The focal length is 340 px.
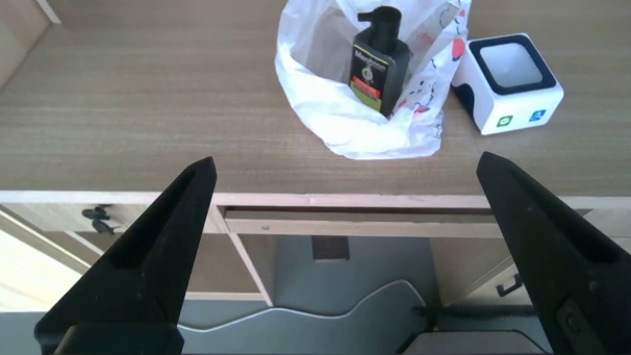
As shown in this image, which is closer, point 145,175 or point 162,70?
point 145,175

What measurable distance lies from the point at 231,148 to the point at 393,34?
22.2 centimetres

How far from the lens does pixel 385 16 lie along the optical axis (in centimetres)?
34.7

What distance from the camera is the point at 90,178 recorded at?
39.0 centimetres

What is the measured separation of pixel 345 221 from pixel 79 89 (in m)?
0.413

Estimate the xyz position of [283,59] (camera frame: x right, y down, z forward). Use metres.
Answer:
(-0.035, -0.129, 0.376)

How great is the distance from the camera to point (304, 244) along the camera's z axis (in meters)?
1.080

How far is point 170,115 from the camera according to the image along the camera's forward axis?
0.445 meters

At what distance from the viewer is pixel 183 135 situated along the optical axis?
16.72 inches

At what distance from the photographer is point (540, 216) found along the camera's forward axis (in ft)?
0.312

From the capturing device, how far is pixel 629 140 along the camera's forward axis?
435mm

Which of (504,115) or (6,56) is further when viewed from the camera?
(6,56)

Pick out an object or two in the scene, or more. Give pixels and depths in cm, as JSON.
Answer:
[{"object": "bag", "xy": [345, 102], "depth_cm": 36.2}, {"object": "scanner", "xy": [509, 81], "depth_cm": 40.4}]

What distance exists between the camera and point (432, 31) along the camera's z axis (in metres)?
0.463

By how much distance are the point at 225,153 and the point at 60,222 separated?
0.271 m

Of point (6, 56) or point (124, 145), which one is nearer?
point (124, 145)

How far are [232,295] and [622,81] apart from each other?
36.02 inches

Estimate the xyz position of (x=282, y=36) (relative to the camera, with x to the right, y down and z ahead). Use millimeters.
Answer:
(-37, -159, 388)
